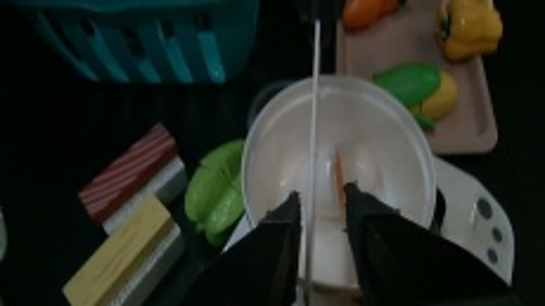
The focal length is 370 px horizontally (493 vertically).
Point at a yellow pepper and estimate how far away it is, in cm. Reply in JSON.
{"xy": [467, 24], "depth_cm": 35.6}
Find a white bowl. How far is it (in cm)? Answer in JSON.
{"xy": [380, 145], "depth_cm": 25.0}
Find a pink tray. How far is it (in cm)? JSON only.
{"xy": [408, 34], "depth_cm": 41.0}
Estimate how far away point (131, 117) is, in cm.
36.0
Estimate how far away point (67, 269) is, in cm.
29.2
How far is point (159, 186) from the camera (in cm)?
30.1
